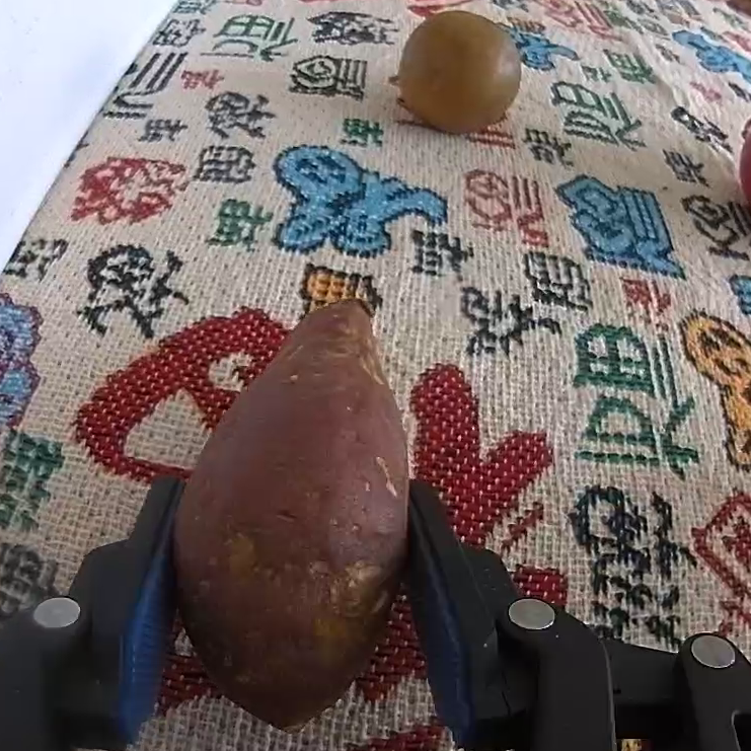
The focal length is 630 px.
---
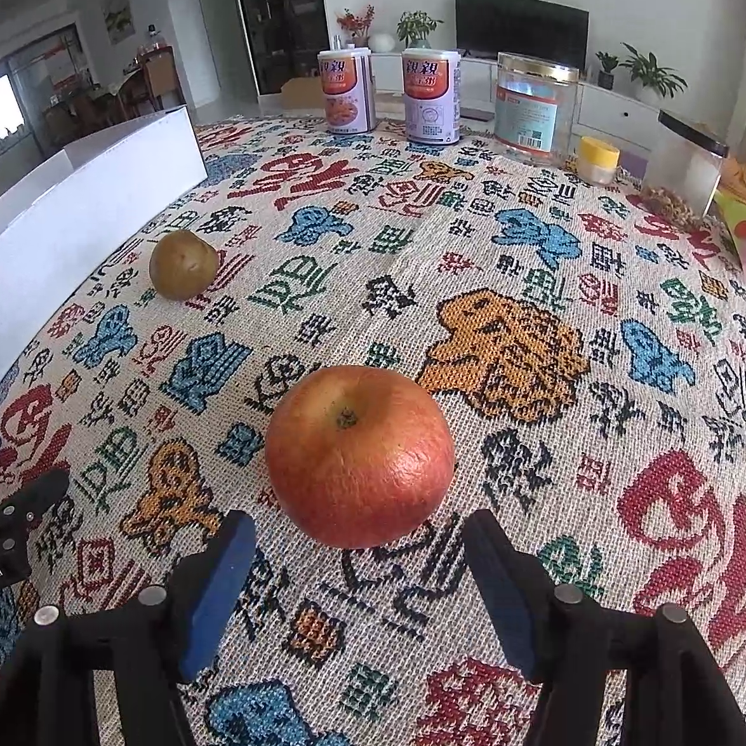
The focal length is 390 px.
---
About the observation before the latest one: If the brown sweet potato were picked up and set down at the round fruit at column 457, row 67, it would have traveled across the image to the right.
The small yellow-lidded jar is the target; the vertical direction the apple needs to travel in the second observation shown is up.
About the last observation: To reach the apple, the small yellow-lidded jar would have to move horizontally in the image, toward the left.
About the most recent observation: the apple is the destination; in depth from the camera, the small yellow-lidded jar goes closer
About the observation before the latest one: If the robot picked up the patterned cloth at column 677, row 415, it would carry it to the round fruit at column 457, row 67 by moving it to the left in the frame.
